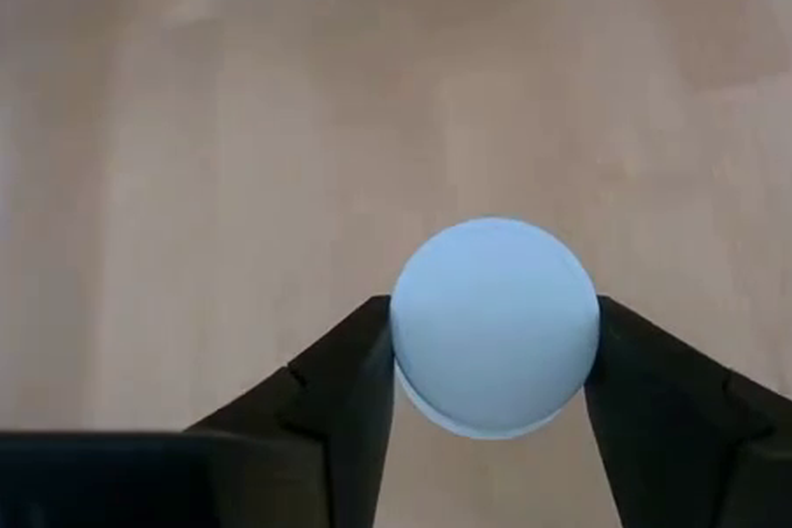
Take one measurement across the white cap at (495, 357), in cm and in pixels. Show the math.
True size ≈ 3.6 cm
Edge pixels: (495, 218), (495, 437)
Size in pixels = 437 − 218 = 219 px
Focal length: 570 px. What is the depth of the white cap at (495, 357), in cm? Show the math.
Depth = focal length × true size ÷ size in pixels = 570 × 3.6 ÷ 219 = 9.4 cm
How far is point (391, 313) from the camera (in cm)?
9.6
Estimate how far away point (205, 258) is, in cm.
21.4
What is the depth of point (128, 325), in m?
0.21
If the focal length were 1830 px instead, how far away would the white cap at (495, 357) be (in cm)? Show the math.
Depth = focal length × true size ÷ size in pixels = 1830 × 3.6 ÷ 219 = 30.1 cm
